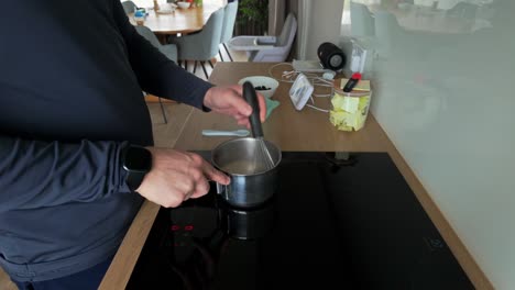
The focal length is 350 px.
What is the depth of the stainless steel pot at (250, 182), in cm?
72.0
